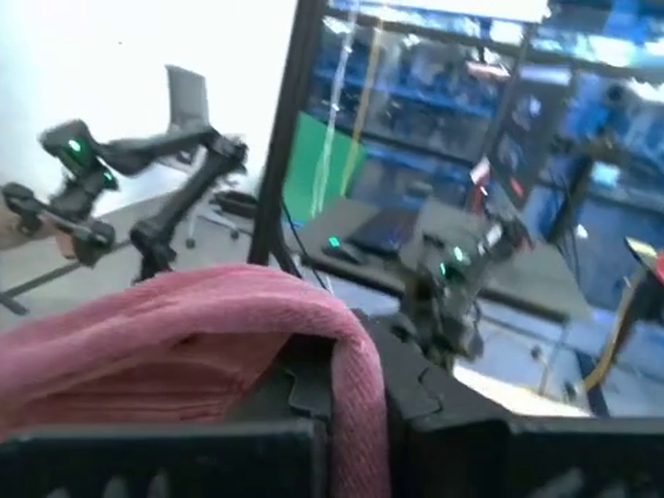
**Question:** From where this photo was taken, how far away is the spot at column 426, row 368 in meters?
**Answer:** 0.08

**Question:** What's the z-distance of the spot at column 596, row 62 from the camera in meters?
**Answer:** 3.13

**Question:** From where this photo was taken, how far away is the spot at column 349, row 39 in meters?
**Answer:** 3.36

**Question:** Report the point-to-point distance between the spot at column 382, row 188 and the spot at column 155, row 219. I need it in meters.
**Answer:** 2.66

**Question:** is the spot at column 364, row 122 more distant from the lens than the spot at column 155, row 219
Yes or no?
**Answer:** Yes.

